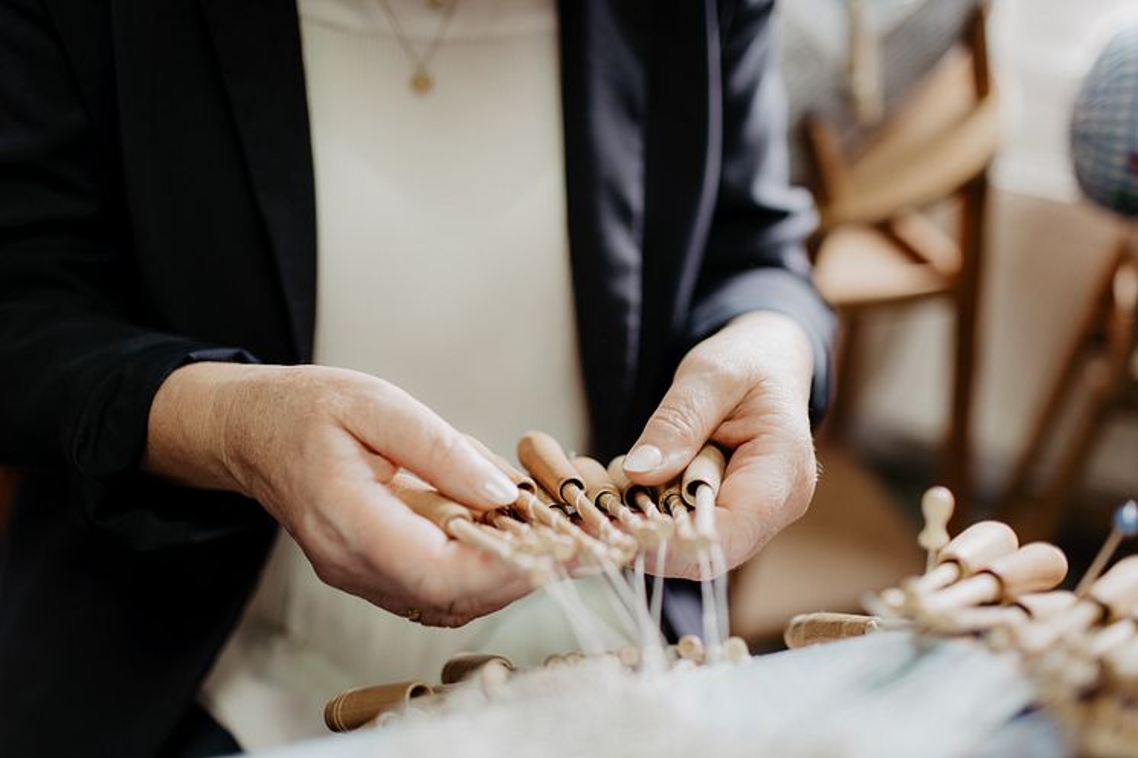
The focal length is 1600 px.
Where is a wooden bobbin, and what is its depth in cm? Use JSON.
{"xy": [466, 526], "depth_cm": 70.3}
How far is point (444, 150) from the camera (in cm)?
92.0
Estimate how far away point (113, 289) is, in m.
0.910
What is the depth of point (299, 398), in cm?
74.6
